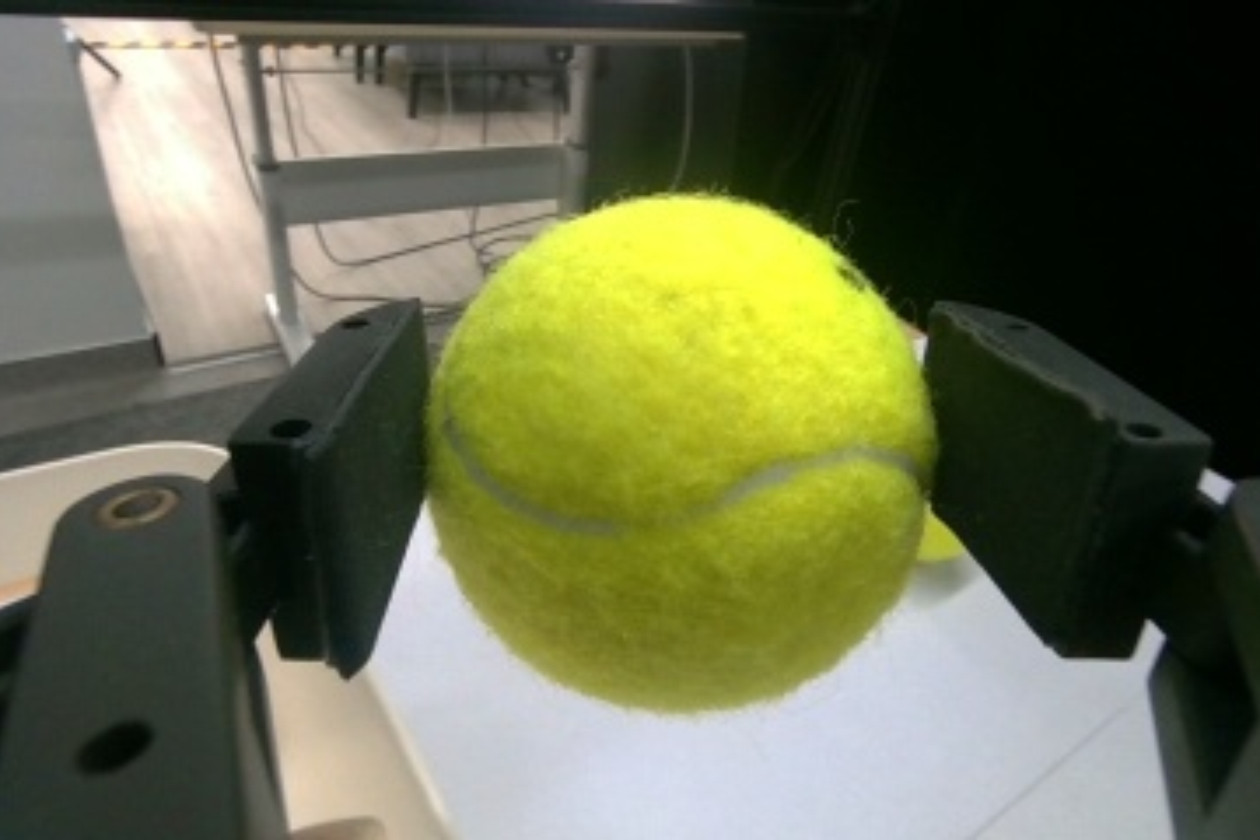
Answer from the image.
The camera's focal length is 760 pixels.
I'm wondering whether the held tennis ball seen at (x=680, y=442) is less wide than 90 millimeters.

Yes.

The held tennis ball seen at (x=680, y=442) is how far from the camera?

85 millimeters.

